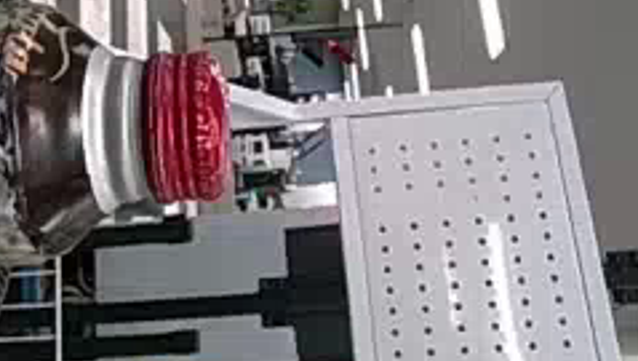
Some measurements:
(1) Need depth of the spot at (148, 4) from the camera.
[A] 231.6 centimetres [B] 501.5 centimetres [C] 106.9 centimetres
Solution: [B]
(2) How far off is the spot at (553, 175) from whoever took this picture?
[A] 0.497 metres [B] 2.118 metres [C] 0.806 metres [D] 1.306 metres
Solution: [A]
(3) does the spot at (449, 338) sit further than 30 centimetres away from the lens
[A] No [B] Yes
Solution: [B]
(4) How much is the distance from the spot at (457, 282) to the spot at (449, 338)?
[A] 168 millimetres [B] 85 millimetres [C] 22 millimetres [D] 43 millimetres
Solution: [D]
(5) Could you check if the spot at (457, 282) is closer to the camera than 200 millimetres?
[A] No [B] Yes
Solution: [A]
